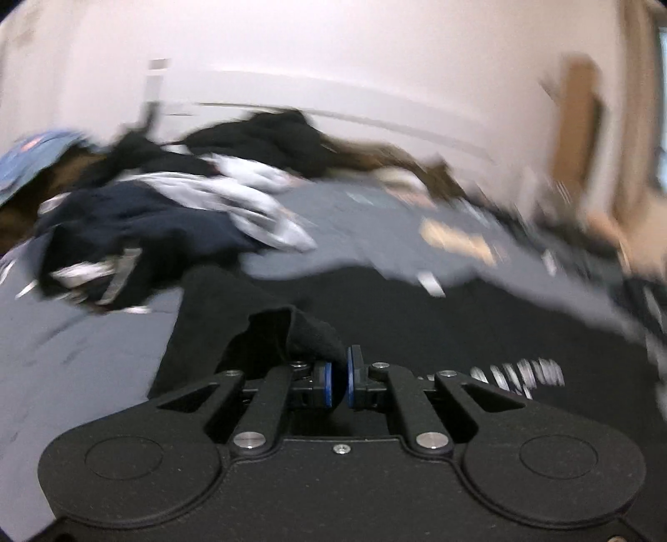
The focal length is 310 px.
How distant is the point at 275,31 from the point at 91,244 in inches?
63.26

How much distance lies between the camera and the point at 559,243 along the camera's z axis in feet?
2.371

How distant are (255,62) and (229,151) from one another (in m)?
0.683

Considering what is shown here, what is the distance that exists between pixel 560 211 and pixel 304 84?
5.559 ft

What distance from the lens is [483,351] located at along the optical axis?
1.000 ft

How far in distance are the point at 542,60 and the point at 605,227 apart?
1.325 meters

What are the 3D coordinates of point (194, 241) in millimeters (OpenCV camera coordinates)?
(-150, -34, 292)

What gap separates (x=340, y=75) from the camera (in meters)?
1.388

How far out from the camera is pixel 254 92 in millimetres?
1357

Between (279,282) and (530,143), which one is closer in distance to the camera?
(279,282)

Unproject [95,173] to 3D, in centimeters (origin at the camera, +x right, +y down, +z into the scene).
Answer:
(-33.4, -13.7, 30.6)

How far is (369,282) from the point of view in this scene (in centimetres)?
38.5

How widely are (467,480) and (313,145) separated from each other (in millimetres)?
1236

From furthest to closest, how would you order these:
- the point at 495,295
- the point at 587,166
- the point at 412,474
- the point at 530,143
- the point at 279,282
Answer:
the point at 530,143
the point at 587,166
the point at 495,295
the point at 279,282
the point at 412,474

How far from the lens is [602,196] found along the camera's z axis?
1335 mm

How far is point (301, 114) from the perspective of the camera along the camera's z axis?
125.3cm

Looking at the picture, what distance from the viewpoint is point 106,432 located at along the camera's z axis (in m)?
0.049

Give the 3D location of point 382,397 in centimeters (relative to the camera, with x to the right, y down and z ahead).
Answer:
(1.3, 3.9, 9.4)

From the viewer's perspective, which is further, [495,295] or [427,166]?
[427,166]

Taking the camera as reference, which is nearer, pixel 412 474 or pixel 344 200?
pixel 412 474

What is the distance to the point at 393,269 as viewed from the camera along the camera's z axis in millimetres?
492

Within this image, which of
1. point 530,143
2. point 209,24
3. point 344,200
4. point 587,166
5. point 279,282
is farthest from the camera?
point 530,143

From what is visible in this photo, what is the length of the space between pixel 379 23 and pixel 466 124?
77.5 cm
